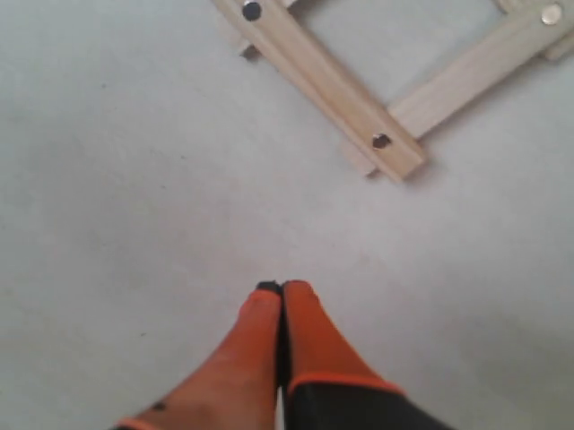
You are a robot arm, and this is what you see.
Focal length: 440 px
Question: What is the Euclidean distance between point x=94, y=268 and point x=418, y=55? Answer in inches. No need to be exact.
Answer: 8

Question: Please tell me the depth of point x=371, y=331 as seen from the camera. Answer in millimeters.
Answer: 231

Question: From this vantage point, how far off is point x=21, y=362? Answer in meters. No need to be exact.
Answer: 0.26

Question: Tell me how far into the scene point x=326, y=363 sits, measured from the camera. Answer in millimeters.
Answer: 78

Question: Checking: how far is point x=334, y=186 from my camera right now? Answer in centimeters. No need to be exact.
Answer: 21

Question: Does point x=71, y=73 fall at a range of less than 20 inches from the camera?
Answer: yes

